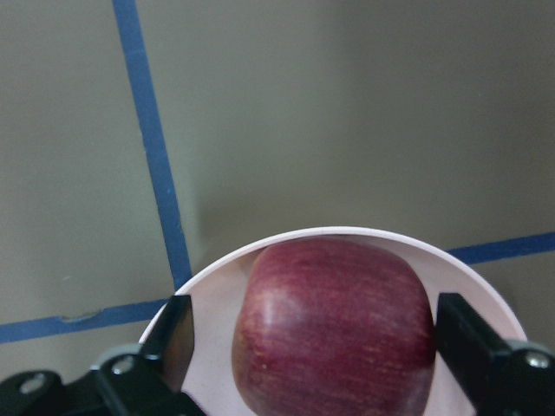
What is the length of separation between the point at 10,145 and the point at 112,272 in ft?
0.245

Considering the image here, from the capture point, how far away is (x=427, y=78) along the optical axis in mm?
188

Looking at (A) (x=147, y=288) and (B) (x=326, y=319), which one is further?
(A) (x=147, y=288)

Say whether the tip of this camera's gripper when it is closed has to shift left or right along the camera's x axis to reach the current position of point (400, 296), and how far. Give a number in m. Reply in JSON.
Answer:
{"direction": "right", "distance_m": 0.027}

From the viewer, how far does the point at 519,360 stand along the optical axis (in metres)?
0.100

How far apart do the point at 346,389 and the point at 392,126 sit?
0.120 m

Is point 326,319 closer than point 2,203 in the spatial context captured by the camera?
Yes

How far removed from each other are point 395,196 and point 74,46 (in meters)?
0.163

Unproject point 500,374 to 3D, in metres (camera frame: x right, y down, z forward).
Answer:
(0.054, 0.042, 0.100)

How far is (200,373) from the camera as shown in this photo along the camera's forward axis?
20.3 centimetres

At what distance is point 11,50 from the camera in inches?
7.01

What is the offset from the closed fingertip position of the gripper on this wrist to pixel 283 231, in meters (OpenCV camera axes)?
(-0.012, -0.026, 0.039)

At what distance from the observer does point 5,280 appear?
0.197m

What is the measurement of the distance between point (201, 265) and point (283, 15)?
0.404 feet

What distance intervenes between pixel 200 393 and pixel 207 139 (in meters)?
0.127

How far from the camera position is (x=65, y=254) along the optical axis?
0.196 metres

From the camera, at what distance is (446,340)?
0.438ft

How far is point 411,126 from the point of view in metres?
0.192

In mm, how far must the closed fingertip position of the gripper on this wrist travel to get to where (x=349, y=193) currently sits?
62

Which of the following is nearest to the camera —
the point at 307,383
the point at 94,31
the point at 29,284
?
the point at 307,383

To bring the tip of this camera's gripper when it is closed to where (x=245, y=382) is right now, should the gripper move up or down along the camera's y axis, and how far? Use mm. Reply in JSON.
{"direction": "down", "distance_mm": 20}

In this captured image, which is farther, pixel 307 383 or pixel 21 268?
pixel 21 268

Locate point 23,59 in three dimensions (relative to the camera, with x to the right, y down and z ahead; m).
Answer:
(-0.116, -0.065, 0.179)

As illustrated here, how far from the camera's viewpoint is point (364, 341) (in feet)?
0.411

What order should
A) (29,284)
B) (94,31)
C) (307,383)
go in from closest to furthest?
(307,383) < (94,31) < (29,284)

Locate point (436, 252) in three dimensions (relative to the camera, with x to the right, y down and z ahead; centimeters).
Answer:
(6.5, 2.0, 17.4)
